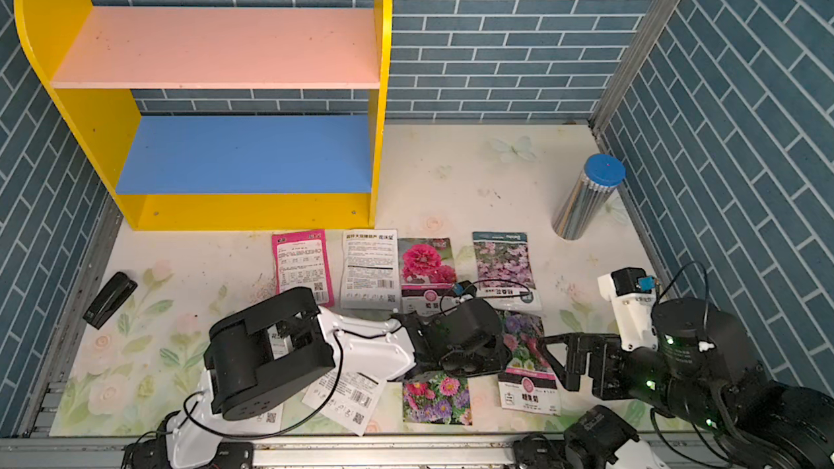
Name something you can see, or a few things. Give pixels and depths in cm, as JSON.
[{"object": "steel bottle blue cap", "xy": [591, 189], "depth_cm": 90.1}]
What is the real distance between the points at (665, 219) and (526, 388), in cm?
49.8
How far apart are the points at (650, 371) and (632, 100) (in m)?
0.805
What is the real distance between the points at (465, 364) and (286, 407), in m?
0.311
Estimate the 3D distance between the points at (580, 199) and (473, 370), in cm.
40.2
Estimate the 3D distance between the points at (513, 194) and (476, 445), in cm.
53.2
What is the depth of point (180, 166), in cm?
94.9
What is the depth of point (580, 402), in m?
0.821
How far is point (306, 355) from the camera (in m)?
0.482
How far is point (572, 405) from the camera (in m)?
0.821
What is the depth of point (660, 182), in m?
1.044
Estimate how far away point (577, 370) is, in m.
0.552
